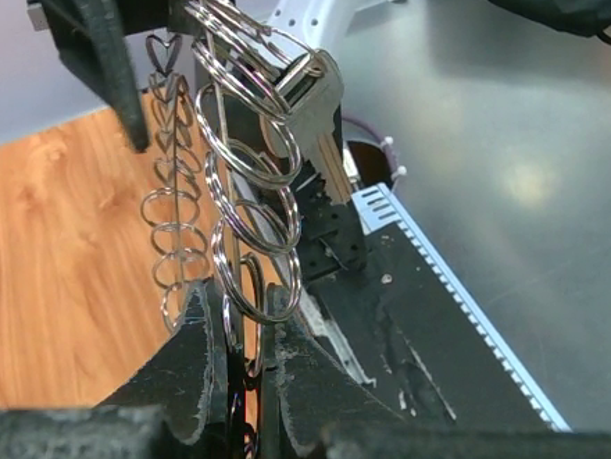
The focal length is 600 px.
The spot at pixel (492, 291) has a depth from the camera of 505 millimeters.
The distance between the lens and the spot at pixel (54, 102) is 748 millimeters.
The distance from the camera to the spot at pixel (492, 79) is 671 millimeters.
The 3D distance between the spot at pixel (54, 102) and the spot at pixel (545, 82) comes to 584 millimeters.
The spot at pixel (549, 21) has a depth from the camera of 677 millimeters.
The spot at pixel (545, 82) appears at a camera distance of 660 millimeters.
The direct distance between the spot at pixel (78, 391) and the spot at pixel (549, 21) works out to 610 millimeters.
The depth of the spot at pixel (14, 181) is 634 millimeters.
